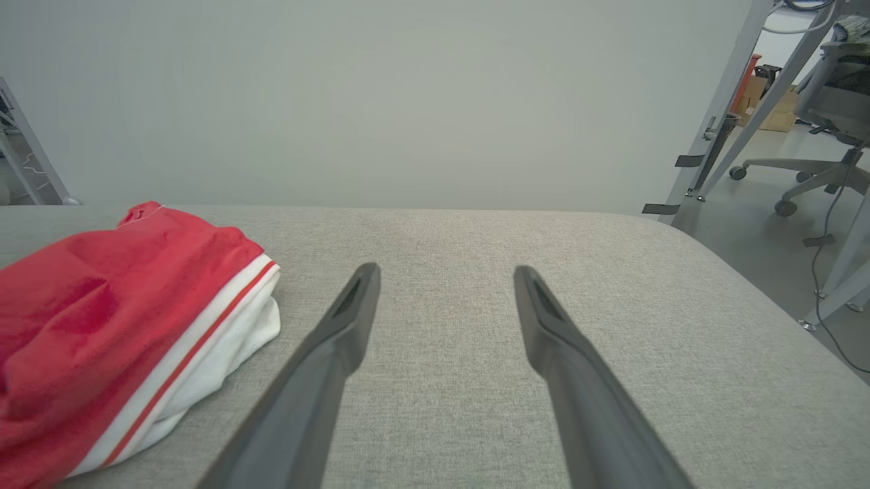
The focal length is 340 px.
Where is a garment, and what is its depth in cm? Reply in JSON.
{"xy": [102, 327], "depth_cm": 14.1}
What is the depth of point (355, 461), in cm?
15.6
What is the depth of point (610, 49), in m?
0.430
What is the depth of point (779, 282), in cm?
97.1
